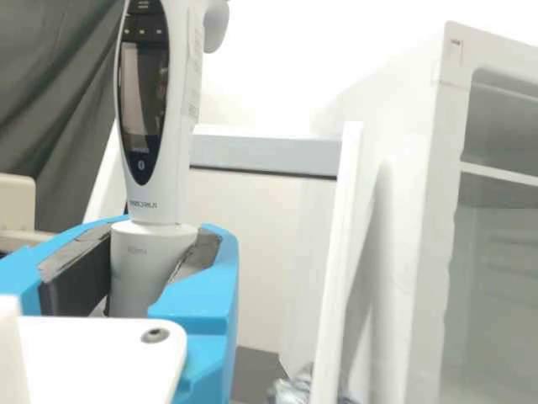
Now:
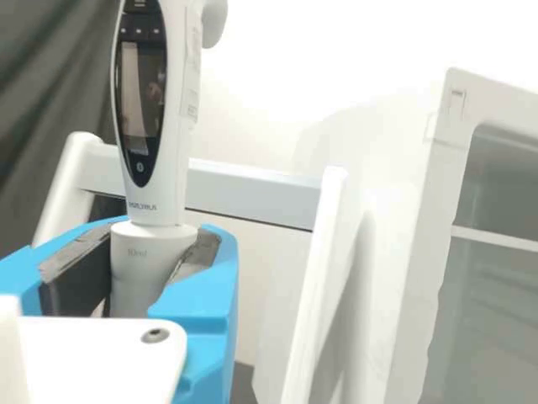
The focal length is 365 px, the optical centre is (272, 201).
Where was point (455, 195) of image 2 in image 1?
[461, 129]
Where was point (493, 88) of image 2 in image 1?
[485, 38]
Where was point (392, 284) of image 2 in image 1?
[412, 212]
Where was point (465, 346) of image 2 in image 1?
[481, 308]
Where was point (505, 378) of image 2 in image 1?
[522, 330]
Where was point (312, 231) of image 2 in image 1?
[336, 178]
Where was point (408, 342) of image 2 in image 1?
[431, 260]
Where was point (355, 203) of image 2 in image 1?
[371, 158]
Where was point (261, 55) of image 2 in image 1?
[265, 65]
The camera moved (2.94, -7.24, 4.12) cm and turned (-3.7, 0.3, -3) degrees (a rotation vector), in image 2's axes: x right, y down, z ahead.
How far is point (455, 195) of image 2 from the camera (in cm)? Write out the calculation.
In image 1: (461, 129)
Lens distortion: small
With the camera's turn undone = (461, 129) rotated by (3.7, -0.3, 3) degrees = (465, 115)
Shift in y = 115 - 195 = -80 px
Pixels from centre = 115 - 201 = -86 px
Depth = (focal length * move down - pixels from centre * move ahead) / shift = (365 * (-7.24) - (-86) * 4.12) / (-80) = (-2642.6 - (-354.32)) / (-80) = -2288.28 / (-80) = 28.6 cm
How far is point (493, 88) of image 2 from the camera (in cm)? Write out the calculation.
In image 1: (485, 38)
Lens distortion: small
With the camera's turn undone = (485, 38) rotated by (3.7, -0.3, 3) degrees = (498, 21)
Shift in y = 21 - 88 = -67 px
Pixels from centre = 21 - 201 = -180 px
Depth = (focal length * move down - pixels from centre * move ahead) / shift = (365 * (-7.24) - (-180) * 4.12) / (-67) = (-2642.6 - (-741.6)) / (-67) = -1901 / (-67) = 28.4 cm
